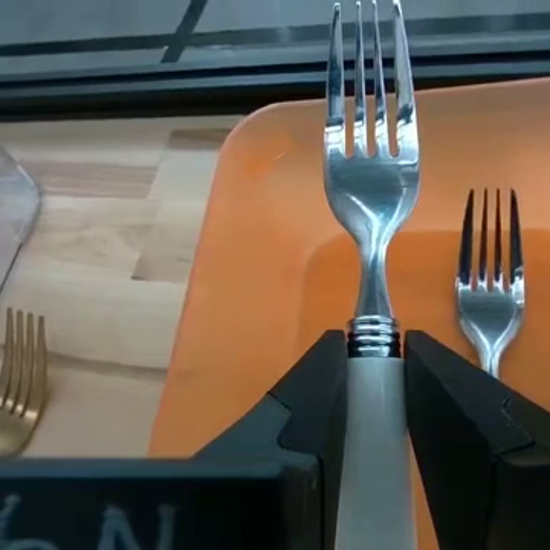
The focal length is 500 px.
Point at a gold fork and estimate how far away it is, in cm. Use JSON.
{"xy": [12, 413], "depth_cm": 20.6}
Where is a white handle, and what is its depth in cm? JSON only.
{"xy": [376, 518], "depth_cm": 9.3}
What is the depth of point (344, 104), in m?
0.124
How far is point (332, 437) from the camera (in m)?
0.067
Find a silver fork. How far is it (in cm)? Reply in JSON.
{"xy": [488, 297], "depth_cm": 17.3}
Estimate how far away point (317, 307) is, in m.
0.198
